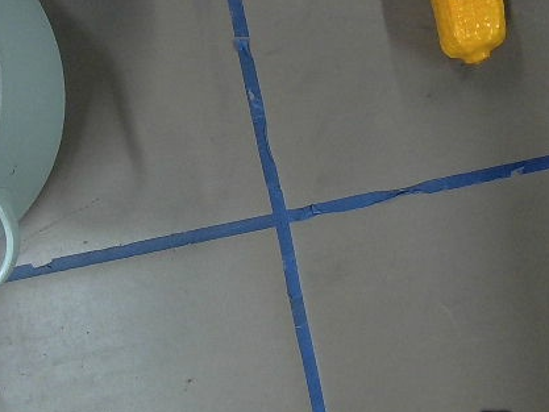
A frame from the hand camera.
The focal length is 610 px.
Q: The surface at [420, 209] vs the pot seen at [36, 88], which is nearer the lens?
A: pot seen at [36, 88]
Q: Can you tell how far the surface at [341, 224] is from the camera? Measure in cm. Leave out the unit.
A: 45.5
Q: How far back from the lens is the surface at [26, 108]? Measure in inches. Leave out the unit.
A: 12.7
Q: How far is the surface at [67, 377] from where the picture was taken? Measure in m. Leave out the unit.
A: 0.460
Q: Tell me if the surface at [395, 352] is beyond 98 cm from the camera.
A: No
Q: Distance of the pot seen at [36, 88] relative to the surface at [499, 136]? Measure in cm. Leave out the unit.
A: 32.0
